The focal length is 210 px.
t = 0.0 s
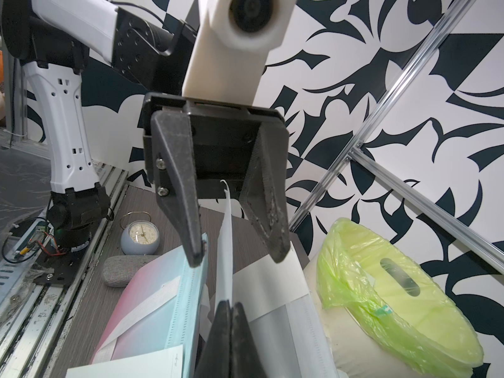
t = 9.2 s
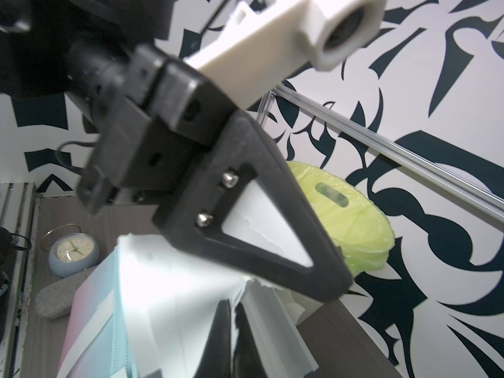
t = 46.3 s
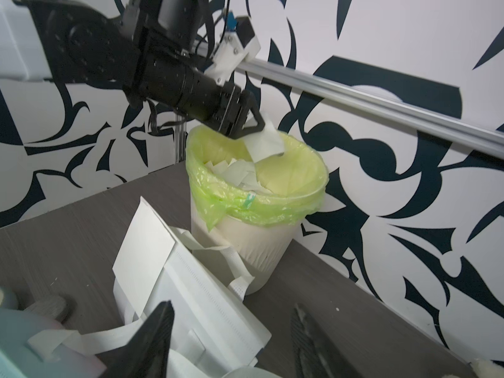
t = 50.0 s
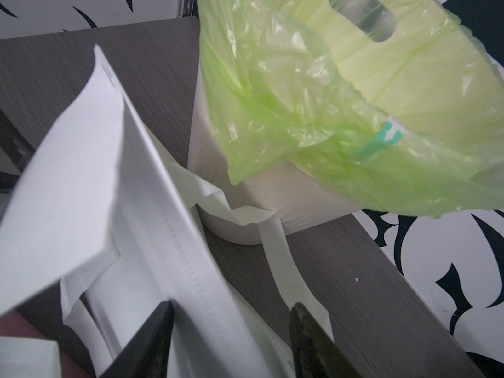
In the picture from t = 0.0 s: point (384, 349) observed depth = 313 mm.
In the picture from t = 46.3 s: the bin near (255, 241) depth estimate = 351 mm.
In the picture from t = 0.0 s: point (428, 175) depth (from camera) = 620 mm.
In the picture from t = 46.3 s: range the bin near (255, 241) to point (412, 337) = 469 mm.
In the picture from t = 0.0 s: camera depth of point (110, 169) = 654 mm.
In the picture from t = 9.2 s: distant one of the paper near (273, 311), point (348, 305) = Point (348, 305).
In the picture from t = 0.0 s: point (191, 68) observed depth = 134 mm.
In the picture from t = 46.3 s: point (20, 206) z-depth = 535 mm.
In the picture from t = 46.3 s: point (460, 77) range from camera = 383 mm.
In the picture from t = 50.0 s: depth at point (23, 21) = 386 mm.
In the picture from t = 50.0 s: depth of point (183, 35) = 536 mm.
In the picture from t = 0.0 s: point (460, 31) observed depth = 644 mm.
